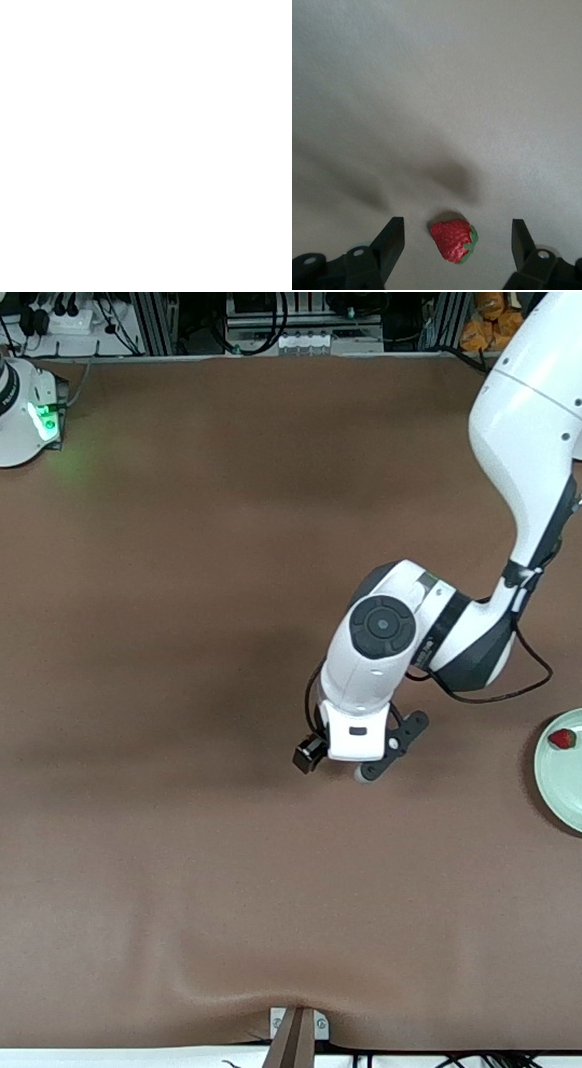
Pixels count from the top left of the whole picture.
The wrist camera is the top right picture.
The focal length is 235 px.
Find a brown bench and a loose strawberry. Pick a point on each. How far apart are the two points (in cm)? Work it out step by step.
Brown bench: at (519, 90), depth ≈ 18.2 cm
Loose strawberry: at (453, 240), depth ≈ 16.9 cm
Offset across the image ≈ 12.2 cm
Depth offset = 18.2 − 16.9 = 1.3 cm
Distance = √(offset across the image² + depth offset²) = √(12.2² + 1.3²) = 12.3 cm
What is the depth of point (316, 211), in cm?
17.1
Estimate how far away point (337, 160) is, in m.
0.17
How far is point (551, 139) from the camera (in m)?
0.19
